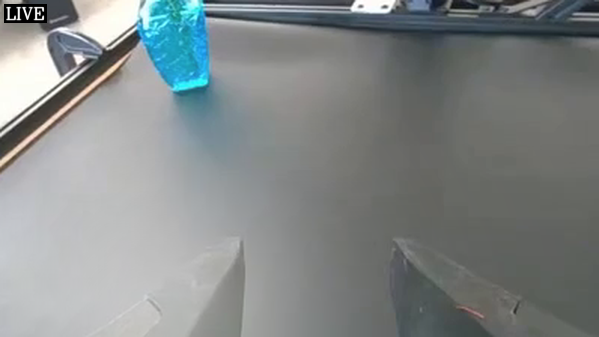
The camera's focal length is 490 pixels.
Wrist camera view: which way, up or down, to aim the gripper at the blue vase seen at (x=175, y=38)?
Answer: Up
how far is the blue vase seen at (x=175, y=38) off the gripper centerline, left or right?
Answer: Left 119 millimeters
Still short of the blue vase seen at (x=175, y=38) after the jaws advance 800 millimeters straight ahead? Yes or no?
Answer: No
